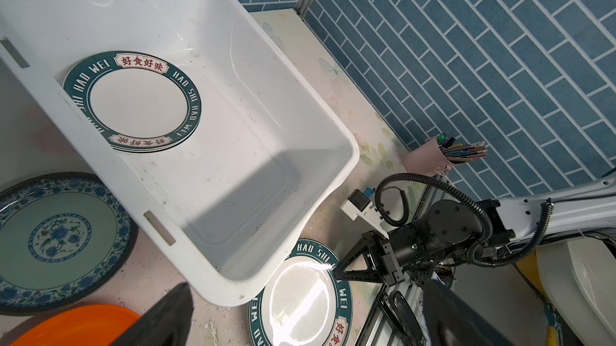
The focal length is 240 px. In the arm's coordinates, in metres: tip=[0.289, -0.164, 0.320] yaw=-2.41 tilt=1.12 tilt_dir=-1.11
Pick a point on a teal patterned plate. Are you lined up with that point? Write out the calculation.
Teal patterned plate: at (47, 237)
Where the gripper would land, going straight down: (192, 316)
Error right in the image ≈ -0.182 m
Error up in the image ≈ 0.074 m
Image right, in the arm's axes = (cos(yaw), sin(yaw)) = (cos(-2.41), sin(-2.41)) = (-0.744, -0.668)
Image up, in the arm's axes = (-sin(yaw), cos(yaw)) = (0.668, -0.744)
Move = error right × image right + error up × image up = -0.182 × (-0.744, -0.668) + 0.074 × (0.668, -0.744) = (0.185, 0.067) m
New position = tip + move = (0.289, -0.164) + (0.185, 0.067) = (0.474, -0.097) m
Length of the move = √(0.185² + 0.067²) = 0.197 m
Lined up (within 0.02 m)? 0.197 ≥ 0.02, so no
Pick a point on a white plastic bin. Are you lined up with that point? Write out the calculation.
White plastic bin: at (256, 128)
Where the gripper would land, going straight down: (192, 316)
Error right in the image ≈ 0.049 m
Error up in the image ≈ 0.311 m
Image right, in the arm's axes = (cos(yaw), sin(yaw)) = (cos(-2.41), sin(-2.41)) = (-0.744, -0.668)
Image up, in the arm's axes = (-sin(yaw), cos(yaw)) = (0.668, -0.744)
Move = error right × image right + error up × image up = 0.049 × (-0.744, -0.668) + 0.311 × (0.668, -0.744) = (0.171, -0.264) m
New position = tip + move = (0.289, -0.164) + (0.171, -0.264) = (0.460, -0.428) m
Length of the move = √(0.171² + (-0.264)²) = 0.315 m
Lined up (within 0.02 m)? 0.315 ≥ 0.02, so no
